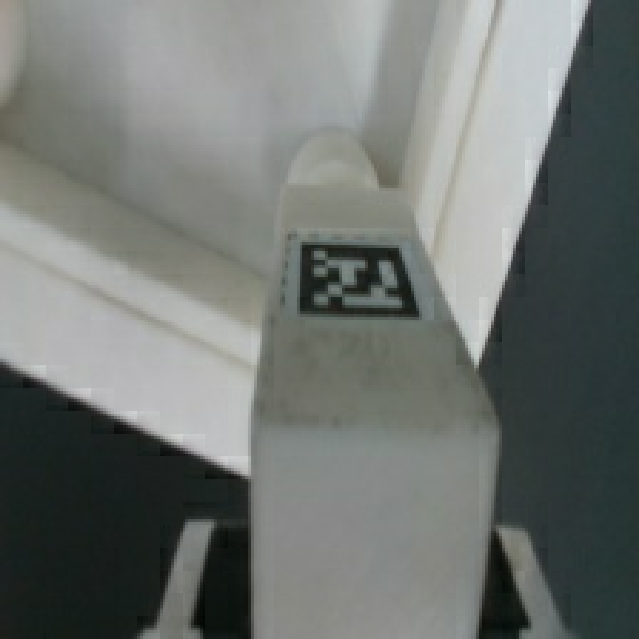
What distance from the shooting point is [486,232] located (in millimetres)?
127

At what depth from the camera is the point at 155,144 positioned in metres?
0.14

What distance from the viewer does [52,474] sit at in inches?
6.88

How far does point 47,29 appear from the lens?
13.6 cm

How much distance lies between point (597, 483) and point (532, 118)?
11.0 cm

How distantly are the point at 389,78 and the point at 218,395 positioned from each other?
77 millimetres

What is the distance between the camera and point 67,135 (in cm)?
14.3

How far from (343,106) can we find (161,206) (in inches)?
2.48

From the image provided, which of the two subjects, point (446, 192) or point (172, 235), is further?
point (172, 235)

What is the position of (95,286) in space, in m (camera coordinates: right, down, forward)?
(-0.065, -0.004, 0.128)

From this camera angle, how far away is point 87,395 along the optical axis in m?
0.14

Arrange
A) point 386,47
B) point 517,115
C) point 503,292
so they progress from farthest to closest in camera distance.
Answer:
point 503,292, point 386,47, point 517,115

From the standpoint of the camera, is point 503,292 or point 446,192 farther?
point 503,292

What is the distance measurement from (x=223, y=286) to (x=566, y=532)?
153mm

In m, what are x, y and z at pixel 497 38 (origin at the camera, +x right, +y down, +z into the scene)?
(0.044, -0.040, 0.116)

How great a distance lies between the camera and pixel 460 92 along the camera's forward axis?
4.67 inches

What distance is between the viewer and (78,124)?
143 millimetres

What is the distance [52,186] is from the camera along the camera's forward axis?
0.14m

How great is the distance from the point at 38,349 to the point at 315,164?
86 mm

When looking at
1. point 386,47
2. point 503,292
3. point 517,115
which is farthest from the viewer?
point 503,292

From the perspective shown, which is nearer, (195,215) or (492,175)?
(492,175)

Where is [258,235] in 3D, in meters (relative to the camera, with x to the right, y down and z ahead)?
(-0.022, -0.015, 0.153)

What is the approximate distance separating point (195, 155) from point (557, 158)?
0.398ft
